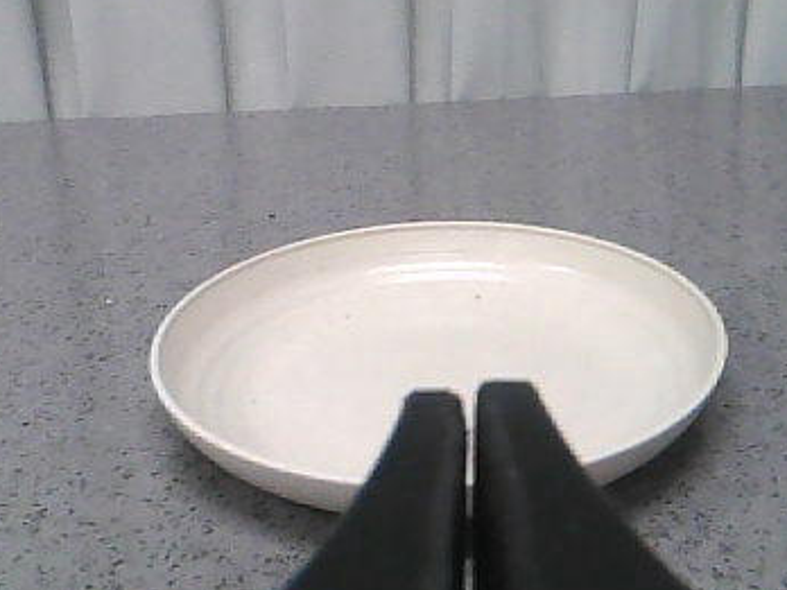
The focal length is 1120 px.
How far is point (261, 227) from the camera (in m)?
0.576
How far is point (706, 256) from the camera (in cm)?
52.4
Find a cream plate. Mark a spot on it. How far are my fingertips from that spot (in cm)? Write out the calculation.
Where the fingertips would meet: at (468, 461), depth ~ 12.0 cm
Cream plate: at (288, 362), depth ~ 41.4 cm
Forward = object depth - fingertip depth = 41.4 - 12.0 = 29.4 cm
Right of the fingertips ~ -6.6 cm
Down from the fingertips ~ 3.7 cm
Total distance = sqrt(forward**2 + right**2 + down**2) = sqrt(29.4**2 + (-6.6)**2 + 3.7**2) = 30.4 cm
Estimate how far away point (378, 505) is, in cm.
9.1
